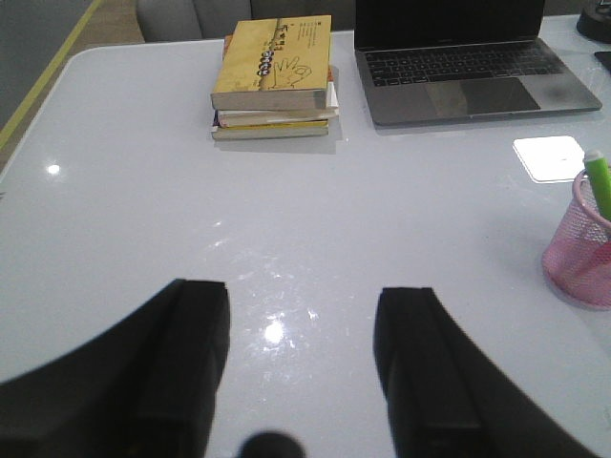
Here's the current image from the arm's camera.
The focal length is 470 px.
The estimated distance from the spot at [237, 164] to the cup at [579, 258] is 38 centimetres.
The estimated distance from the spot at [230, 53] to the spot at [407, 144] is 28 centimetres.
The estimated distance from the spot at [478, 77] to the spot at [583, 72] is 16 centimetres.
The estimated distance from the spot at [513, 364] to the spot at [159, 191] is 41 centimetres.
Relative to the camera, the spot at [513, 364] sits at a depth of 38 centimetres.
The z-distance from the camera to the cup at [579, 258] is 40 centimetres.
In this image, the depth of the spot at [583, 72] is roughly 70 centimetres.
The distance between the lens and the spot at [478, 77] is 68 centimetres.
